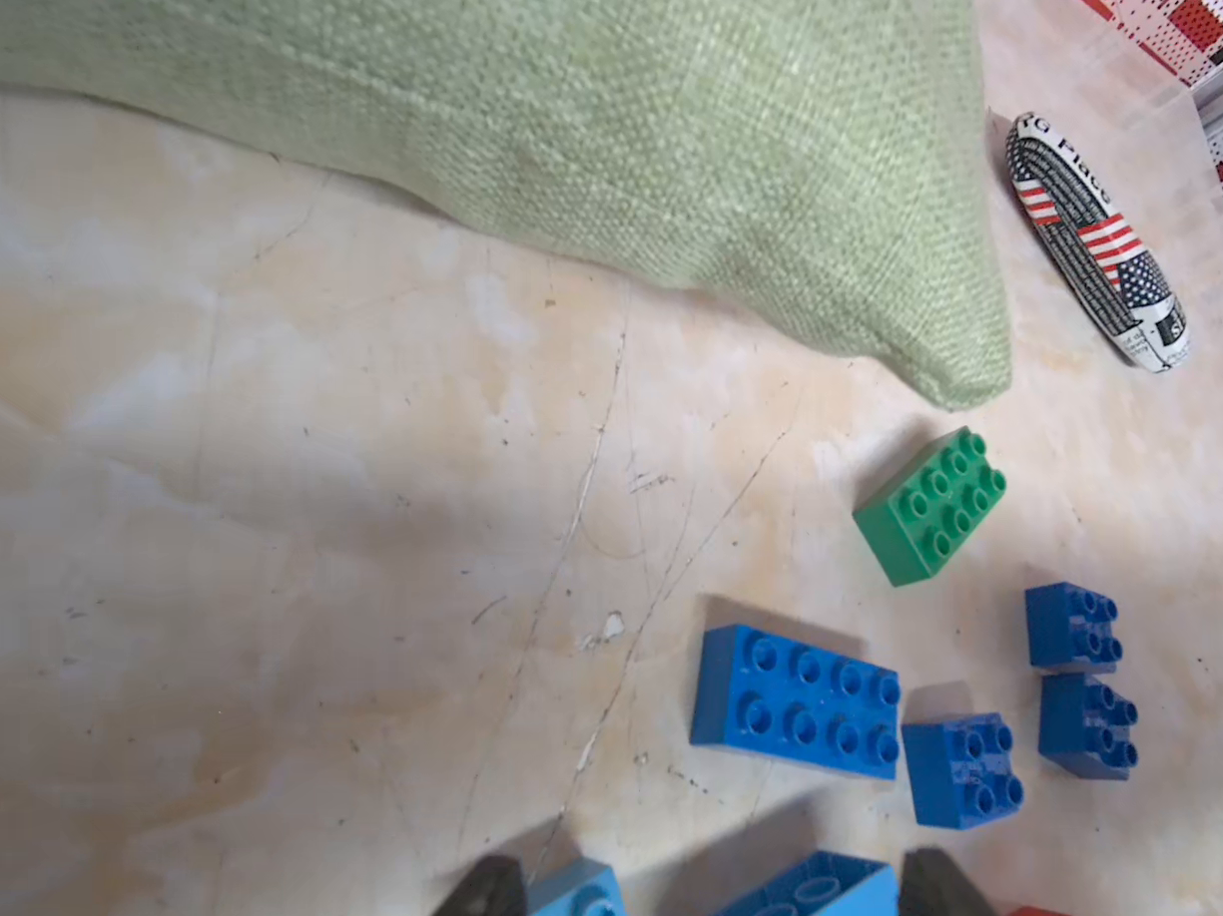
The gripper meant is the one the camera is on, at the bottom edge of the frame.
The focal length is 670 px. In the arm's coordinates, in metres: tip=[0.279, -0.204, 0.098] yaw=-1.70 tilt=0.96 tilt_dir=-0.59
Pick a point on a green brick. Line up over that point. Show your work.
Green brick: pixel (921, 515)
Going straight down, the gripper lands at: (517, 841)
Gap right in the picture ≈ 0.132 m
Gap up in the picture ≈ 0.097 m
Picture right, in the arm's axes = (cos(yaw), sin(yaw)) = (cos(-1.70), sin(-1.70)) = (-0.129, -0.992)
Picture up, in the arm's axes = (-sin(yaw), cos(yaw)) = (0.992, -0.129)
Move = gap right × picture right + gap up × picture up = 0.132 × (-0.129, -0.992) + 0.097 × (0.992, -0.129) = (0.079, -0.143) m
Goal = tip + move = (0.279, -0.204) + (0.079, -0.143) = (0.358, -0.347) m
Distance to move = √(0.079² + (-0.143)²) = 0.163 m
Lined up to begin with (within 0.02 m)? 0.163 ≥ 0.02, so no
